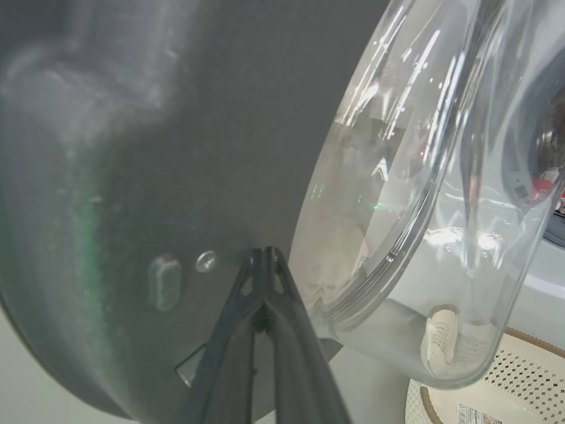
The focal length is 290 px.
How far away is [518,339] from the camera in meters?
0.462

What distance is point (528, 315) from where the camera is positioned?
46.2 centimetres

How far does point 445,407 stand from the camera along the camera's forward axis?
469 mm

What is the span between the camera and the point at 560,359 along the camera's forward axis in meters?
0.440

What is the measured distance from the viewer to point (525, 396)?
1.574 feet

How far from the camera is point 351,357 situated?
1.699ft

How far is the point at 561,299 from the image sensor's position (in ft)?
1.410

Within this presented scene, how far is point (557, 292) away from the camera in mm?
429
